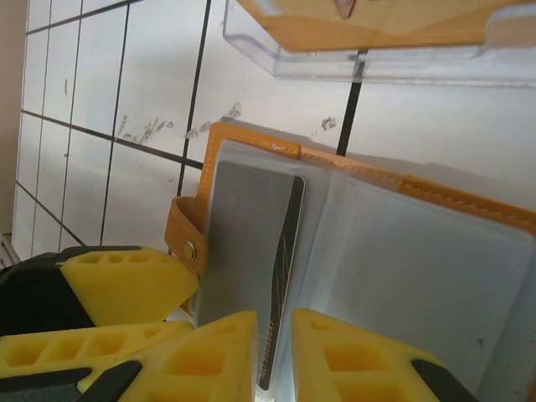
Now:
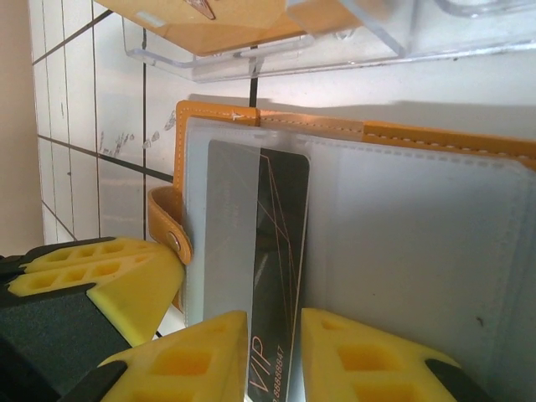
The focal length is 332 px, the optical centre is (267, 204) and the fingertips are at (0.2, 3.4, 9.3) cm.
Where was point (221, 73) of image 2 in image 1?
[314, 72]
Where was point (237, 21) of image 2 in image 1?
[372, 24]
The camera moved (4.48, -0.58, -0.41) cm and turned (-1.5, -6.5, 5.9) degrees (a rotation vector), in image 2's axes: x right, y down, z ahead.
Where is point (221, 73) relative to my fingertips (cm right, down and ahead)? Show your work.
Same point in image 1: (314, 72)
Lens distortion: small
Corrected for the turn = (314, 72) rotated by (1.5, 6.5, -5.9) degrees = (339, 53)
Parallax in x = 339 − 221 = 118 px
Pixels from centre = 339 − 267 = 72 px
Depth = (focal length × move right − pixels from centre × move ahead) / parallax = (332 × 4.48 − 72 × (-0.41)) / 118 = (1487.36 − (-29.52)) / 118 = 1516.88 / 118 = 12.9 cm
Right of the camera = (x − centre x) × depth / focal length = (221 − 267) × 12.9 / 332 = -1.8 cm
Down from the camera = (y − centre y) × depth / focal length = (73 − 204) × 12.9 / 332 = -5.1 cm
Offset = (right, down, depth) − fingertips = (-1.8, -5.1, 12.9) − (0.2, 3.4, 9.3) = (-2.0, -8.5, 3.6) cm
Between the fingers? no
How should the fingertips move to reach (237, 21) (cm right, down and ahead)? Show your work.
Same point in image 1: (372, 24)
Lens distortion: small
Corrected for the turn = (372, 24) rotated by (1.5, 6.5, -5.9) degrees = (396, -8)
Parallax in x = 396 − 237 = 159 px
Pixels from centre = 396 − 267 = 129 px
Depth = (focal length × move right − pixels from centre × move ahead) / parallax = (332 × 4.48 − 129 × (-0.41)) / 159 = (1487.36 − (-52.89)) / 159 = 1540.25 / 159 = 9.7 cm
Right of the camera = (x − centre x) × depth / focal length = (237 − 267) × 9.7 / 332 = -0.9 cm
Down from the camera = (y − centre y) × depth / focal length = (21 − 204) × 9.7 / 332 = -5.3 cm
Offset = (right, down, depth) − fingertips = (-0.9, -5.3, 9.7) − (0.2, 3.4, 9.3) = (-1.1, -8.7, 0.4) cm
Between the fingers? no
